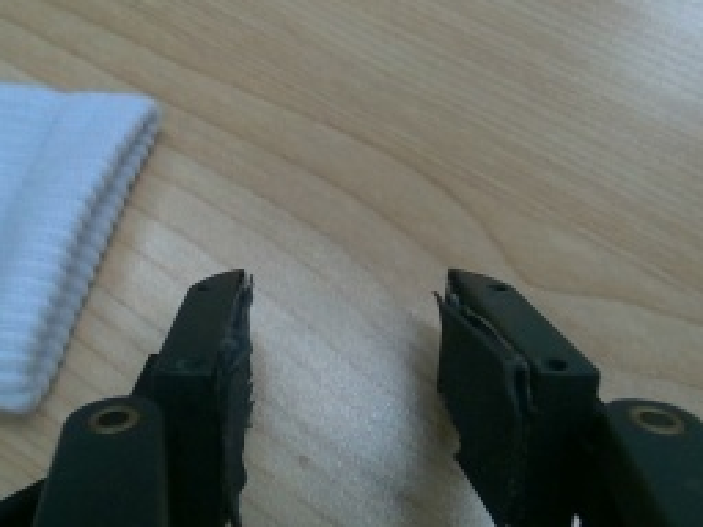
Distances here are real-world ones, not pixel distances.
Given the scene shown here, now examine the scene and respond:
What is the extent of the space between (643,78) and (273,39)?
91 millimetres

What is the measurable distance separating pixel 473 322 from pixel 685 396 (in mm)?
58

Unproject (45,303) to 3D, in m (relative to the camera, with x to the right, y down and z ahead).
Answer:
(-0.057, 0.007, 0.105)

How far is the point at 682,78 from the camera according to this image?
0.153 meters

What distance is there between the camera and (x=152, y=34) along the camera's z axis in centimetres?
14.9

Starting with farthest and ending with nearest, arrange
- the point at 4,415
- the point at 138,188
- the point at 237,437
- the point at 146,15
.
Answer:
the point at 146,15, the point at 138,188, the point at 4,415, the point at 237,437

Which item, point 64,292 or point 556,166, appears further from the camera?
point 556,166

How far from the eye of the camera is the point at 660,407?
0.230 ft

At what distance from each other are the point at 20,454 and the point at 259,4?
121mm

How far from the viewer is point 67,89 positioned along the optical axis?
0.139 metres

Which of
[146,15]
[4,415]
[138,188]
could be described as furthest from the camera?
[146,15]

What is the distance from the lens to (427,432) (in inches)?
4.34

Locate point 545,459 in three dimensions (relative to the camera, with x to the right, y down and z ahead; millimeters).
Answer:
(23, 23, 72)

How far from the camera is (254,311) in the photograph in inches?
4.64

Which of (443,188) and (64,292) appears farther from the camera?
(443,188)

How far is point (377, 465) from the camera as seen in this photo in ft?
0.350

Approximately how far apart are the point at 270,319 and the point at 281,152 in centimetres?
4.0

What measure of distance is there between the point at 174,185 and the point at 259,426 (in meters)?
0.057

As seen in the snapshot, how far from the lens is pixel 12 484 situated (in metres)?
0.100

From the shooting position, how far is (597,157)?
5.53 inches

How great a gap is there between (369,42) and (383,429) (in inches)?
3.76

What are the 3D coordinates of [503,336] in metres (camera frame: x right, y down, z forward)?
(0.019, 0.009, 0.078)

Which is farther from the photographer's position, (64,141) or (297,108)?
(297,108)
